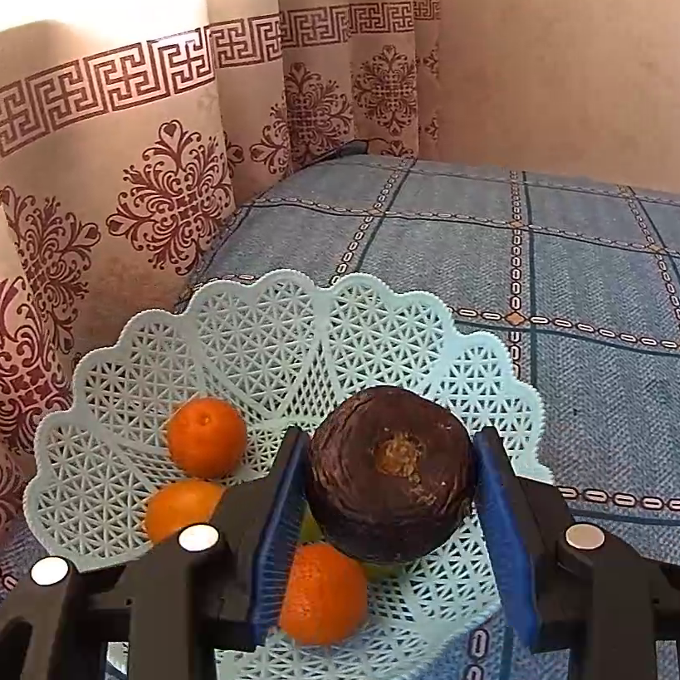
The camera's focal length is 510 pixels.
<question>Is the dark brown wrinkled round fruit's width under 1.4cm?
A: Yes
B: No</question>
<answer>B: No</answer>
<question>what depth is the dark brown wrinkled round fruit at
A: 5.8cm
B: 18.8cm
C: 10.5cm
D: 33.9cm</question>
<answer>C: 10.5cm</answer>
